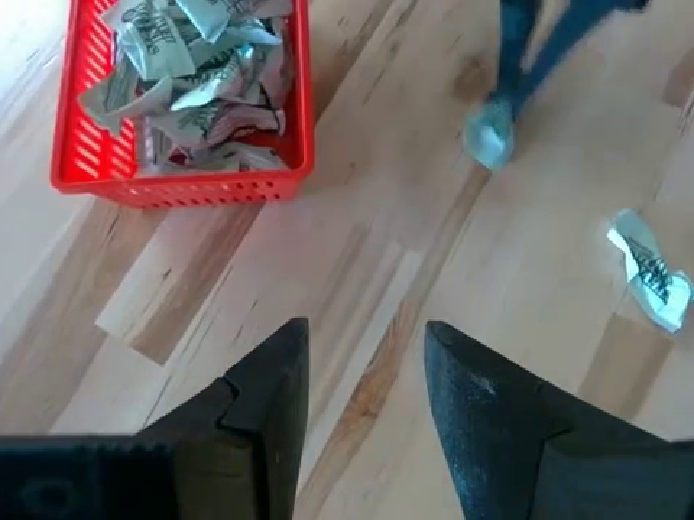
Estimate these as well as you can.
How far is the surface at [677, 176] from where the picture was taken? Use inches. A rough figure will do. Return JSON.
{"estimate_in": 10}

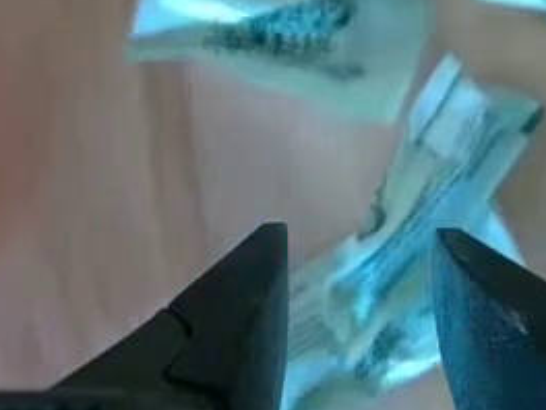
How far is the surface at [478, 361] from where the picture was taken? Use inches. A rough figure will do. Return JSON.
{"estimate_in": 3}

